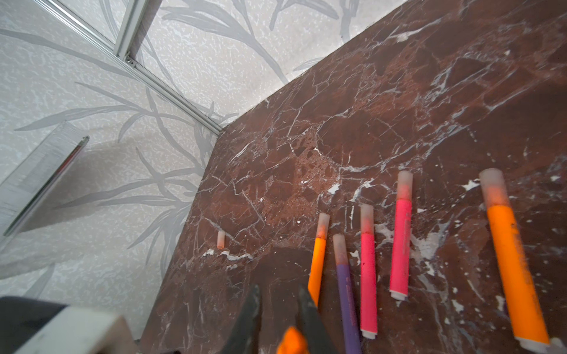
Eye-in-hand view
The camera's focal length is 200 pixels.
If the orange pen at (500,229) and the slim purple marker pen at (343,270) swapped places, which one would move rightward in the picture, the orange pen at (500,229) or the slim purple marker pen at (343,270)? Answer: the slim purple marker pen
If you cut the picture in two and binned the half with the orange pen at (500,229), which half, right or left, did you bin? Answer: right
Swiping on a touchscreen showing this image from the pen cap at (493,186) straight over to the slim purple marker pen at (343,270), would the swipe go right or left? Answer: left
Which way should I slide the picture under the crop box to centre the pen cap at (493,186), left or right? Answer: left
